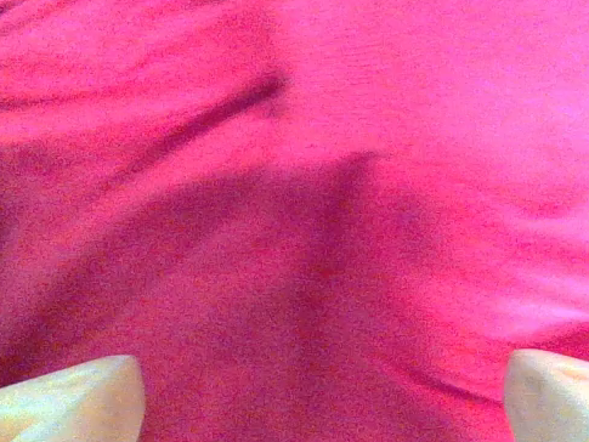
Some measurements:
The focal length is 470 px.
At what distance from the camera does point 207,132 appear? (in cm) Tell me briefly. From the viewpoint of this photo, point 207,132 is 13.7 cm away.
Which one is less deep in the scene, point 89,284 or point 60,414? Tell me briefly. Comparing how far point 89,284 and point 60,414 are from the camera, the nearer is point 60,414.
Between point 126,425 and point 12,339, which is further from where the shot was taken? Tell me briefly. Between point 12,339 and point 126,425, the greater distance from the camera belongs to point 12,339.
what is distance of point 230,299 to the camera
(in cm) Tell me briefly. The distance from the camera to point 230,299 is 13.2 cm.
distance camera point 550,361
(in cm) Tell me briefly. Measured from the camera, point 550,361 is 8.2 cm away.
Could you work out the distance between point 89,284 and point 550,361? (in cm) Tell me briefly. The 3D distance between point 89,284 and point 550,361 comes to 11.3 cm.
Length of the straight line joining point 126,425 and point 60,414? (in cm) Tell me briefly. Going straight from point 126,425 to point 60,414 covers 2.2 cm.
